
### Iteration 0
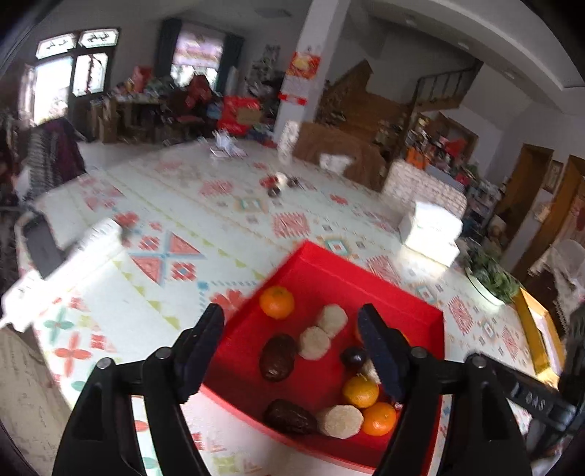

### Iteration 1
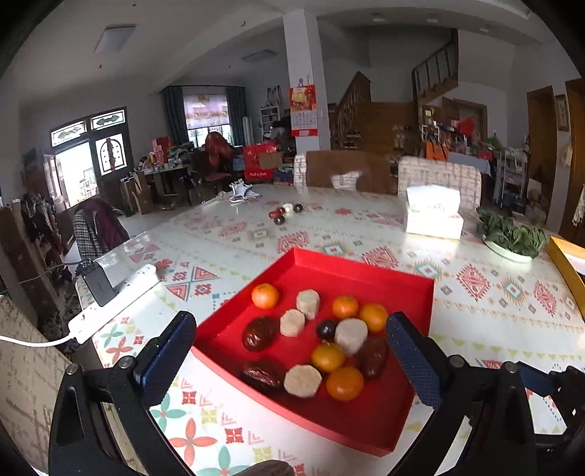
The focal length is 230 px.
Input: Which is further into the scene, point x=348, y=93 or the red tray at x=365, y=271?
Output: point x=348, y=93
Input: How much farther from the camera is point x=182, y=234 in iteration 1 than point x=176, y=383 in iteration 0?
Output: 52.4 centimetres
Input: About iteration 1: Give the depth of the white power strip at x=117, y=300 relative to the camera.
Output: 30.0 centimetres
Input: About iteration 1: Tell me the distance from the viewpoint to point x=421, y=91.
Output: 324.6 centimetres
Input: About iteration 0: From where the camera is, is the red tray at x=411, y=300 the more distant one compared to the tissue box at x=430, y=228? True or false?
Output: false
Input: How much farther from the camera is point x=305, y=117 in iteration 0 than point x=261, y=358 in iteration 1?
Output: 212.2 centimetres
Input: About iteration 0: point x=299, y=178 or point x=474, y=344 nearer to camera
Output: point x=474, y=344
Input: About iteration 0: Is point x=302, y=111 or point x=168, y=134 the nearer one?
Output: point x=302, y=111
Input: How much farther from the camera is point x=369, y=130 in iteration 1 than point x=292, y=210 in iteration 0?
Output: 299.6 centimetres
